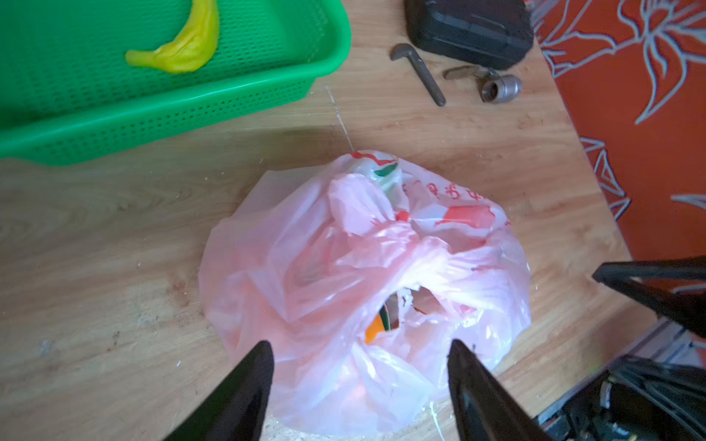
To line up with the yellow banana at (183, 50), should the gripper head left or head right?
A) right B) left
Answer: B
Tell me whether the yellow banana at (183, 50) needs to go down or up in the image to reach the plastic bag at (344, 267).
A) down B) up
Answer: A
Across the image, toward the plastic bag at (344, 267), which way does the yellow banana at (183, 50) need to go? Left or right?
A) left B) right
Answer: B
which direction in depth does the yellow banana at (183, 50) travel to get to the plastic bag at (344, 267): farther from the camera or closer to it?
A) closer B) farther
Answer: A
